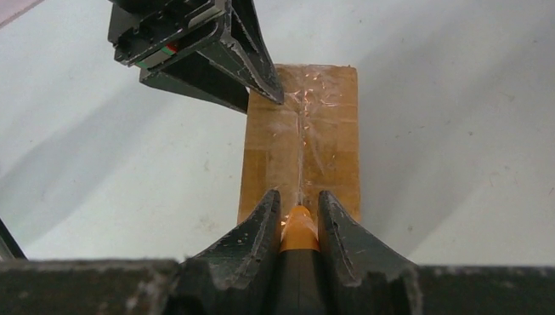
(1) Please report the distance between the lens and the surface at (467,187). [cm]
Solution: 39.3 centimetres
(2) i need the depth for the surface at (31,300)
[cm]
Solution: 3.5 centimetres
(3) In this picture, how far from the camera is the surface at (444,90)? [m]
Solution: 0.431 metres
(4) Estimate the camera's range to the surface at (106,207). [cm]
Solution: 41.9 centimetres
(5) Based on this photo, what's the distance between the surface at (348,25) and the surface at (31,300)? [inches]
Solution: 19.1 inches
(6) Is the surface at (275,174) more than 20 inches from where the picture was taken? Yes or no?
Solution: no
